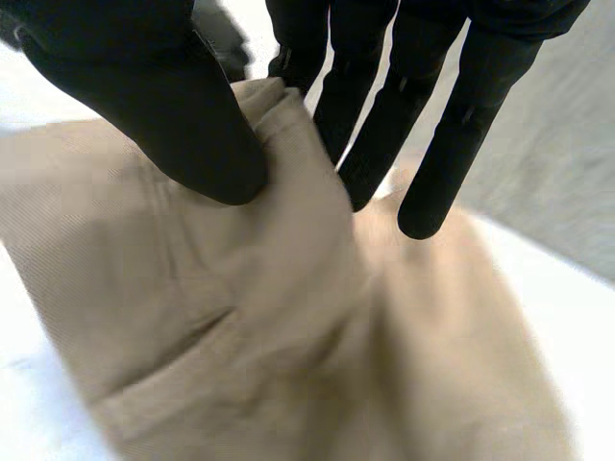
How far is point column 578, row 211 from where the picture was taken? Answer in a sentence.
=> The camera sees point column 578, row 211 at a depth of 57.5cm.
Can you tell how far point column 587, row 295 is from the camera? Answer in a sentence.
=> The distance between the lens and point column 587, row 295 is 50.7cm.
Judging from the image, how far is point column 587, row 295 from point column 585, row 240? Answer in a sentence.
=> Point column 585, row 240 lies at a distance from point column 587, row 295 of about 10.9cm.
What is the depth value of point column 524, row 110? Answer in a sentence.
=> Measured from the camera, point column 524, row 110 is 59.7cm away.
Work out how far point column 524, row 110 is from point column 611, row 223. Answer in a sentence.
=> The distance from point column 524, row 110 to point column 611, row 223 is 21.2cm.
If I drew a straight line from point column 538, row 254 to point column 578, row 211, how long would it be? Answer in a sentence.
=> The 3D distance between point column 538, row 254 and point column 578, row 211 comes to 8.7cm.
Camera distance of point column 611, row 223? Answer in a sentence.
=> Seen from the camera, point column 611, row 223 lies at a depth of 55.1cm.
